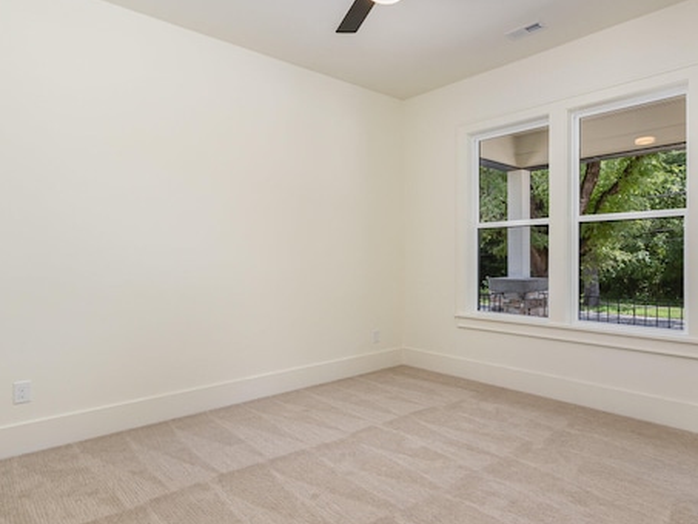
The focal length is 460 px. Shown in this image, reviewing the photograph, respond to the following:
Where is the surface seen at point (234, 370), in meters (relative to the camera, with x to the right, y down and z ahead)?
(-0.87, 0.84, 3.77)

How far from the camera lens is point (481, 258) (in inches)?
168

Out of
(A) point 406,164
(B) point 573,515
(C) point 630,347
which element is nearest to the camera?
(B) point 573,515

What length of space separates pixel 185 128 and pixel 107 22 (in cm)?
78

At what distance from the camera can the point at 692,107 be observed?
2740mm

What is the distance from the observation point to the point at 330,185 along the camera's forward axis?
434cm

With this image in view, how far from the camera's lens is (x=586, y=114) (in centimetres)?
341

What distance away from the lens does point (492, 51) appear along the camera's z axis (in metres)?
3.61

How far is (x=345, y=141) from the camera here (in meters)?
4.45

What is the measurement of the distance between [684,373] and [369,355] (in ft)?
8.77

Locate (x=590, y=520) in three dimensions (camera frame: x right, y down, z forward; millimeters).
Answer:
(1046, 1112, 1907)

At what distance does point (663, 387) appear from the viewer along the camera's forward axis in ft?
9.46

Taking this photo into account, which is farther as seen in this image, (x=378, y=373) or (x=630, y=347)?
(x=378, y=373)

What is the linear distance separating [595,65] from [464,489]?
3.05m

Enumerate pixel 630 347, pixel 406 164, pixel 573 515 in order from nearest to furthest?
1. pixel 573 515
2. pixel 630 347
3. pixel 406 164

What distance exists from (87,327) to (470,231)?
309cm

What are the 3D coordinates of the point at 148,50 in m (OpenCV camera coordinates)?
(-1.36, -1.47, 3.37)

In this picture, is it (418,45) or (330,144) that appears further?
(330,144)

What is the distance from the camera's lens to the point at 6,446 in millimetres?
2917

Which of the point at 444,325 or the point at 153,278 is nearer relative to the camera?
the point at 153,278

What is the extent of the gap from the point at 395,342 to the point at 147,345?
7.78 ft

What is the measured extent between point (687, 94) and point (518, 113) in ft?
4.23

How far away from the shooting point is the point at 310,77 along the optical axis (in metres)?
4.18
